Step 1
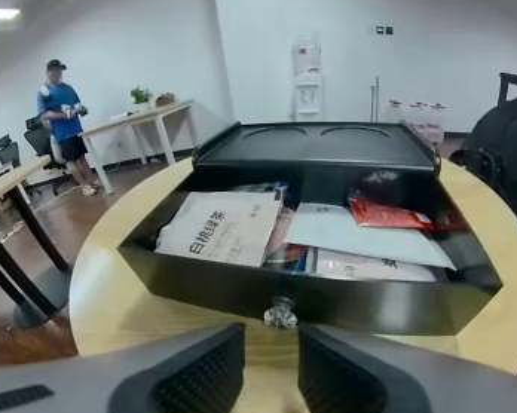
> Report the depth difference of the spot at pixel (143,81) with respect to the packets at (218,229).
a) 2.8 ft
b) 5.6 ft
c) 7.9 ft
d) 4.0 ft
c) 7.9 ft
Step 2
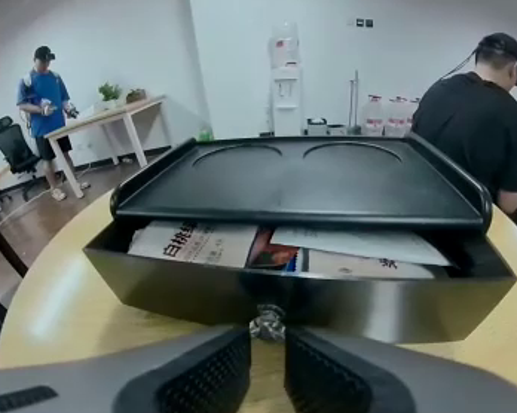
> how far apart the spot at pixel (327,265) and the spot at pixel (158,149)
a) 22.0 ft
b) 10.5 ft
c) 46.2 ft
b) 10.5 ft
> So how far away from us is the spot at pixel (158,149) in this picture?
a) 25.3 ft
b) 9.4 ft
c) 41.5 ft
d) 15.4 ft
b) 9.4 ft
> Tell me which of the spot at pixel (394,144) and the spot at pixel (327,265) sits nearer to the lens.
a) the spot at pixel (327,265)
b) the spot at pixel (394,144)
a) the spot at pixel (327,265)
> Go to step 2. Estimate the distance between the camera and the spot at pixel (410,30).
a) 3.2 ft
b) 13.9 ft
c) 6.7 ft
c) 6.7 ft
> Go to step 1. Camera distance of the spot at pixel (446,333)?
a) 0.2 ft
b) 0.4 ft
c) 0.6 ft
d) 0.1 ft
b) 0.4 ft
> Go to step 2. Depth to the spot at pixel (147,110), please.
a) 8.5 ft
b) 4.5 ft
a) 8.5 ft
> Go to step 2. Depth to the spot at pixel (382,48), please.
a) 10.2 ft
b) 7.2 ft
b) 7.2 ft
